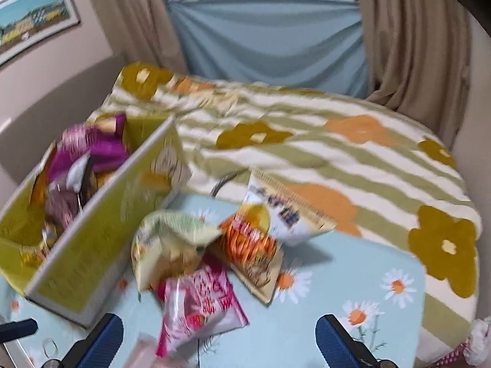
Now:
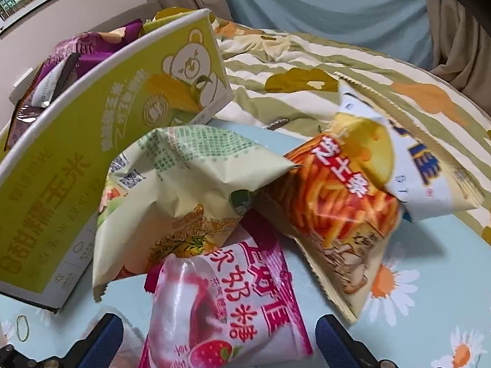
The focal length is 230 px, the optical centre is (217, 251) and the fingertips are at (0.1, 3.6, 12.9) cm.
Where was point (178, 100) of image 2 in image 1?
[158, 186]
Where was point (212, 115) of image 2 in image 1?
[178, 189]
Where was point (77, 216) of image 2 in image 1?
[105, 262]
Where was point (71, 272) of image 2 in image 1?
[98, 298]
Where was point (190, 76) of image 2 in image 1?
[165, 169]
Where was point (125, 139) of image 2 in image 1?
[132, 214]
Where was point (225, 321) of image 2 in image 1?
[200, 305]
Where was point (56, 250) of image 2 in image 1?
[92, 283]
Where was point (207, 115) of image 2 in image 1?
[175, 191]
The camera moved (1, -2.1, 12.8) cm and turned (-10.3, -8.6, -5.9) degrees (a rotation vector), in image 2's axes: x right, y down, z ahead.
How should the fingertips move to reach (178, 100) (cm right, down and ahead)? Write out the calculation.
In image 1: (158, 186)
Lens distortion: too large to triangulate
Estimated depth ≈ 16.7 cm
Right of the camera ≈ -3.5 cm
Down from the camera ≈ -13.2 cm
Offset = (right, down, depth) - fingertips = (-3.5, -13.2, 16.7) - (0.1, 3.6, 12.9) = (-3.6, -16.8, 3.8) cm
Between the fingers? no
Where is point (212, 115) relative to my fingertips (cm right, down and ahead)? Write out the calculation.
In image 1: (178, 189)
Lens distortion: too large to triangulate
Estimated depth ≈ 21.7 cm
Right of the camera ≈ -0.5 cm
Down from the camera ≈ -14.8 cm
Offset = (right, down, depth) - fingertips = (-0.5, -14.8, 21.7) - (0.1, 3.6, 12.9) = (-0.6, -18.4, 8.8) cm
Between the fingers? no
